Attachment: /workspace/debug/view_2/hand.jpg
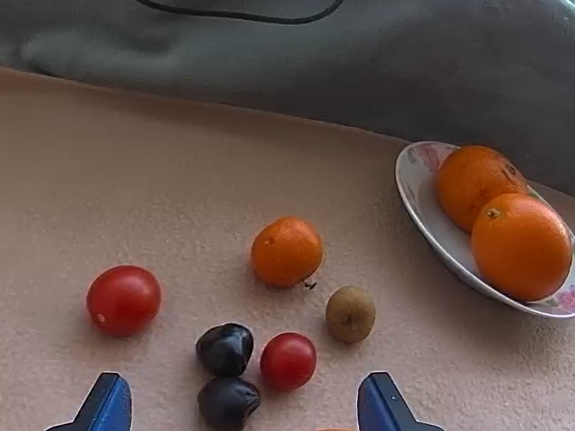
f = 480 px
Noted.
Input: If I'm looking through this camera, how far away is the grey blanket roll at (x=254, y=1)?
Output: About 11.2 inches
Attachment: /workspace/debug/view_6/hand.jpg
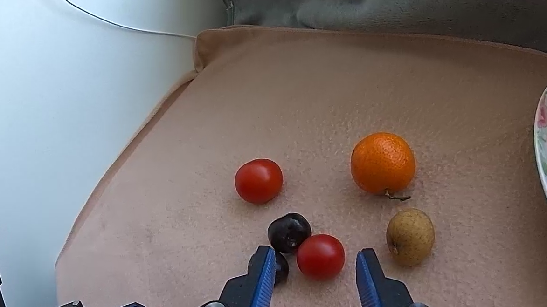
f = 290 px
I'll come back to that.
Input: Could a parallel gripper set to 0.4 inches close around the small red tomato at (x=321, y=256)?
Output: No
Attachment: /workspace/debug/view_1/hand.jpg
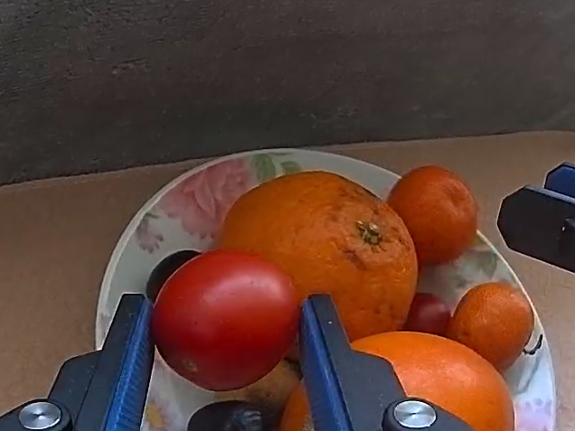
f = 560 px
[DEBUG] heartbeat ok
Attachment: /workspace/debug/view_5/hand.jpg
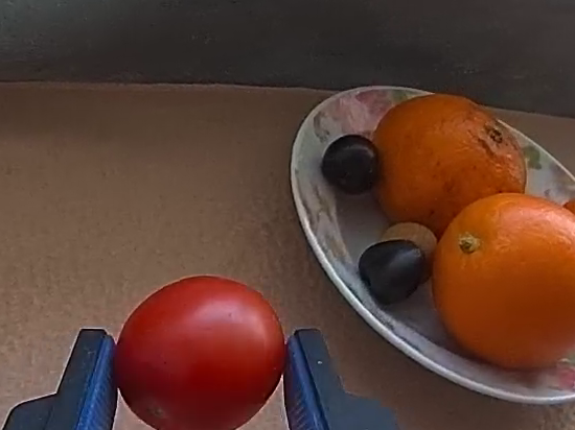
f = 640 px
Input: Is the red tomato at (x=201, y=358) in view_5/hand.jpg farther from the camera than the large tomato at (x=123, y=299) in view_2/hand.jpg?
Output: No
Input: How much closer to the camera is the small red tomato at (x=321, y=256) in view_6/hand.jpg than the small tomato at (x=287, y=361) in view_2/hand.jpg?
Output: 2.2 inches
